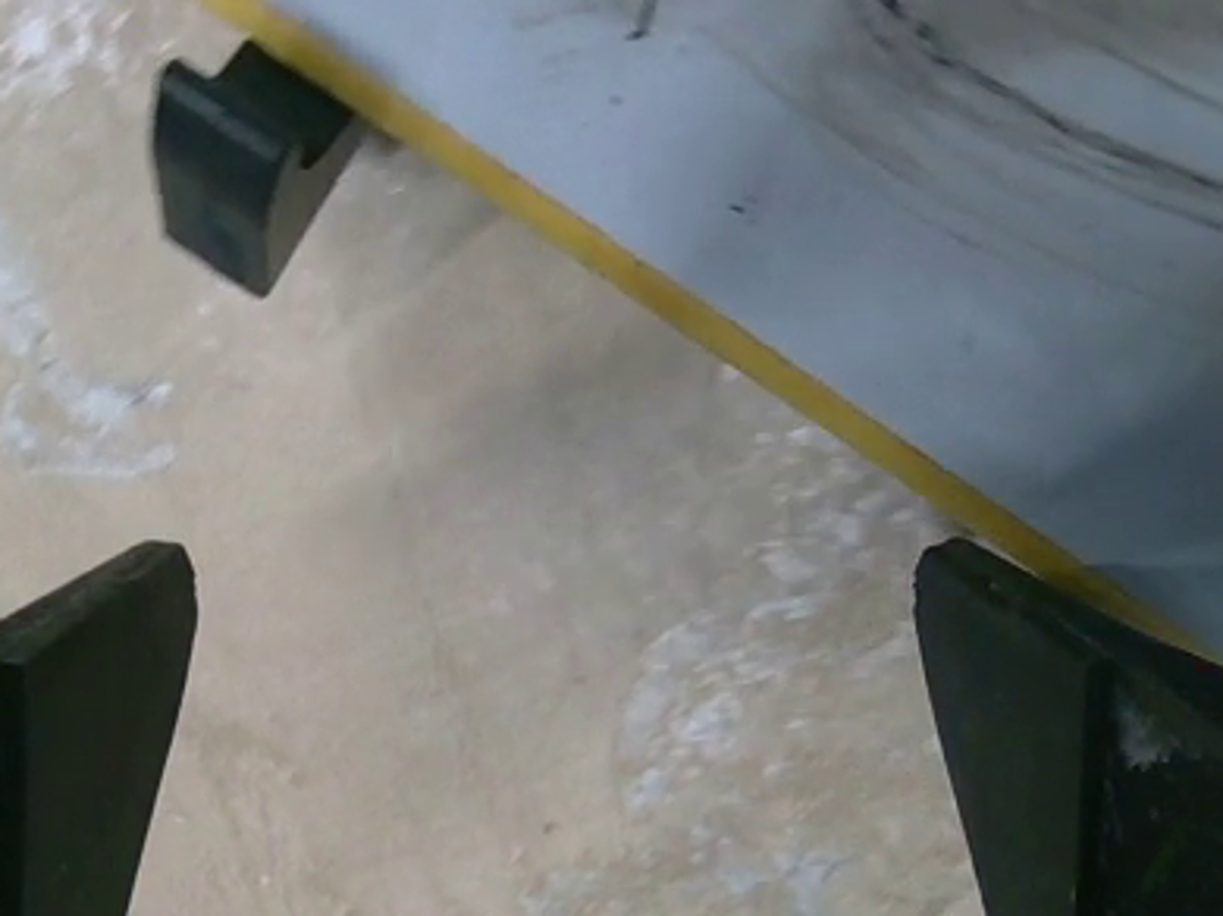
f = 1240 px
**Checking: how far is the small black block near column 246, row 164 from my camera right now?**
13.2 centimeters or so.

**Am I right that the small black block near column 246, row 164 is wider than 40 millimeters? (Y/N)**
N.

